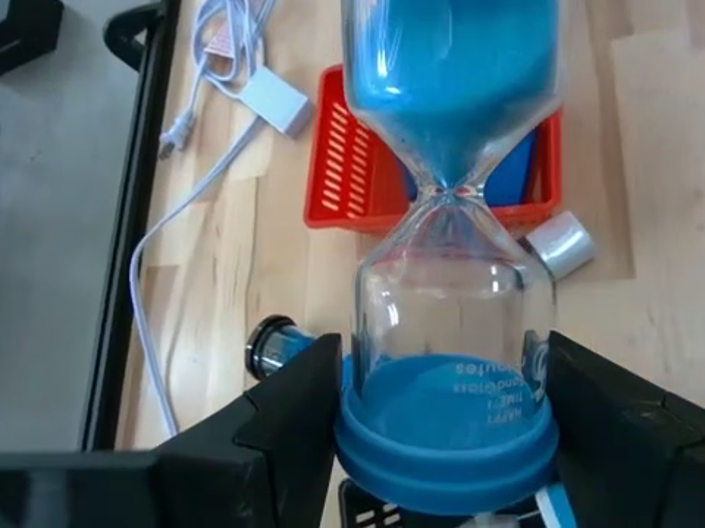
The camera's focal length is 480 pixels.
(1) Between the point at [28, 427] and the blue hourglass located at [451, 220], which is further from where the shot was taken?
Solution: point at [28, 427]
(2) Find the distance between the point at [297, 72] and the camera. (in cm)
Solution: 41.5
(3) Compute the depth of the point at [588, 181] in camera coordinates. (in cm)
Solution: 27.4
